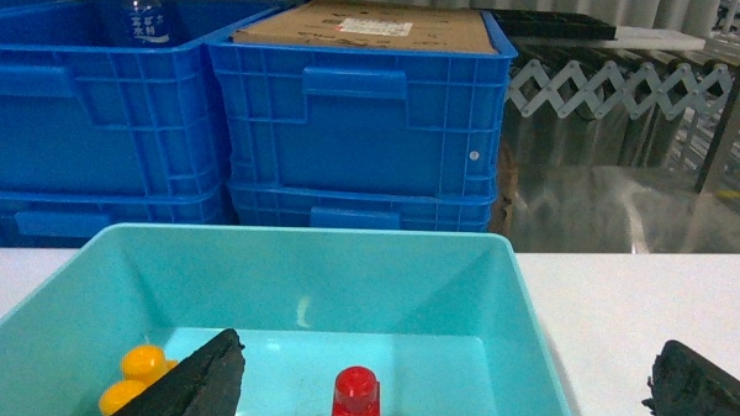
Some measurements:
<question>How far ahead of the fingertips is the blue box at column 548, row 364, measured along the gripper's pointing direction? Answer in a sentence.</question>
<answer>The remaining forward travel before the fingers are even with the blue box at column 548, row 364 is 11.8 cm.</answer>
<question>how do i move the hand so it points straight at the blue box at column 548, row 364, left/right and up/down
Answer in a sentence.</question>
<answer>You point straight at the blue box at column 548, row 364 after moving 6.7 cm to the right and 12.0 cm down.</answer>
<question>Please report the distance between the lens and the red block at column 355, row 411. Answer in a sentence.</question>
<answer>The camera's distance to the red block at column 355, row 411 comes out to 30.8 cm.</answer>
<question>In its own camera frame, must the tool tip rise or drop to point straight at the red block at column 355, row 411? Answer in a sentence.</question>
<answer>Aiming the end effector at the red block at column 355, row 411 requires, in the camera image, a move down.</answer>
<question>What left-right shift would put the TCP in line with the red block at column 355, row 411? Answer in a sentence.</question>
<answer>The off-center distance of the red block at column 355, row 411 from the gripper centerline is 4.0 cm to the left.</answer>
